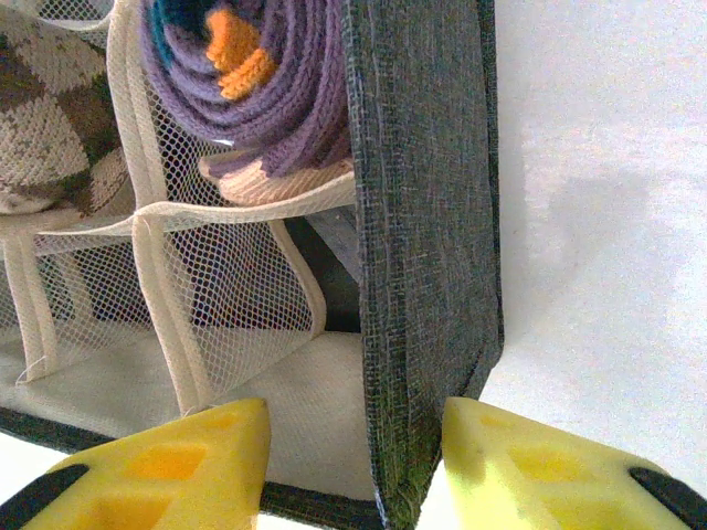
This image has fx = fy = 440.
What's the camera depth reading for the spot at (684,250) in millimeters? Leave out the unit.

130

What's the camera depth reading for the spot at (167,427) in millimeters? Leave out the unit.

76

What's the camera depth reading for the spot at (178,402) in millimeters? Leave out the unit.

123

